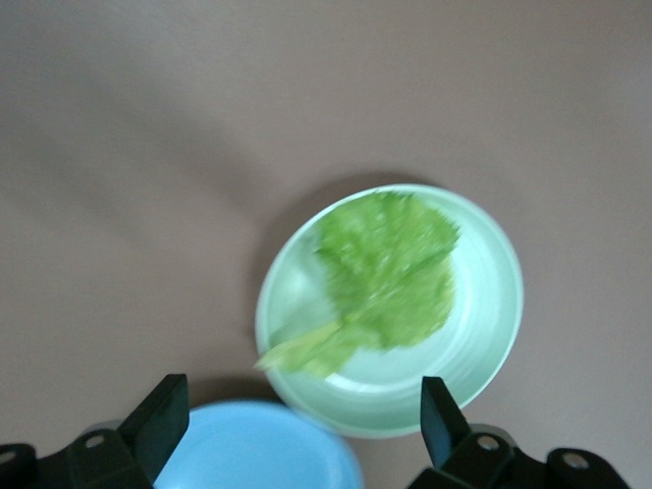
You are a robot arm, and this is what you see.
the mint green plate @ [370, 399] forward offset from fingertips along the approach axis:
15.0 centimeters
sideways offset of the lettuce @ [385, 245] from fingertips:
right: 5.0 centimeters
in-plane offset from the gripper axis to the mint green plate @ [370, 399]:
right: 4.3 centimeters; down: 7.4 centimeters
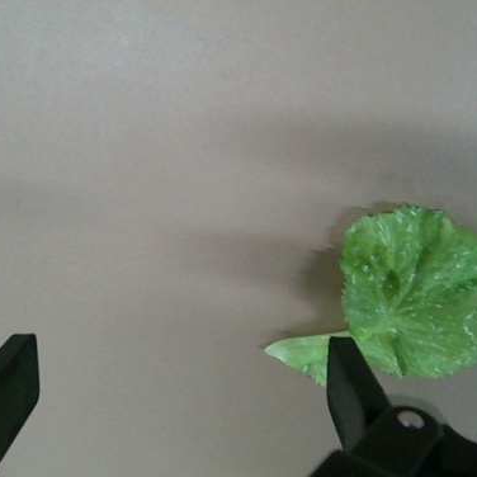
the crinkled green leaf @ [419, 270] forward offset from fingertips along the approach axis:
17.4 centimeters
sideways offset of the crinkled green leaf @ [419, 270] from fingertips:
right: 15.2 centimeters
